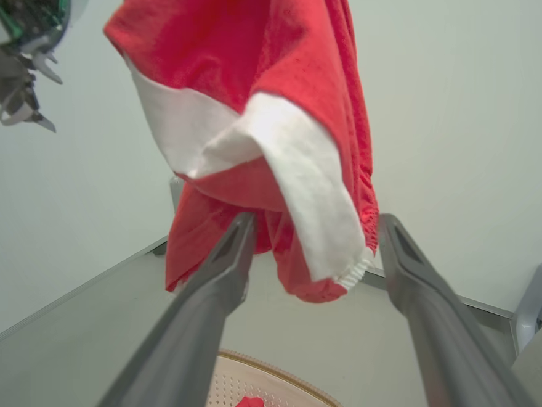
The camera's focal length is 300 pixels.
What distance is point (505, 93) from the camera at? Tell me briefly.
Seen from the camera, point (505, 93) lies at a depth of 51.1 cm.
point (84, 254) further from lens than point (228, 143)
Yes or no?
Yes.
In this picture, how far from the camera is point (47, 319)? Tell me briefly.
The distance from the camera to point (47, 319) is 76.3 cm.
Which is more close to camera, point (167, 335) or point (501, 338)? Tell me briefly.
Out of point (167, 335) and point (501, 338), closest to the camera is point (167, 335).
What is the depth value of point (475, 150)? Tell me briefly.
In this image, the depth of point (475, 150) is roughly 57.1 cm.
